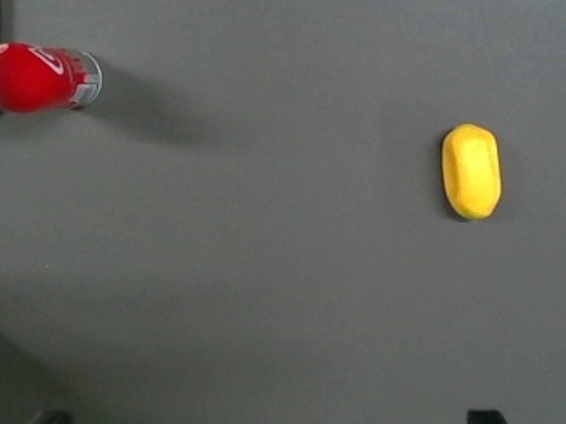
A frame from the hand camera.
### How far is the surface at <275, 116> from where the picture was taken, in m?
0.591 m

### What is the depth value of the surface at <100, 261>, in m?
0.625 m

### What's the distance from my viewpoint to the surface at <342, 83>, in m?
0.583 m

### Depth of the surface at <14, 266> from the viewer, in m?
0.630 m

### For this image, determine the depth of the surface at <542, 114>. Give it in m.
0.579 m

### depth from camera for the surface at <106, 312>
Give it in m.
0.634 m

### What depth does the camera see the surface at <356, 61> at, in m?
0.579 m

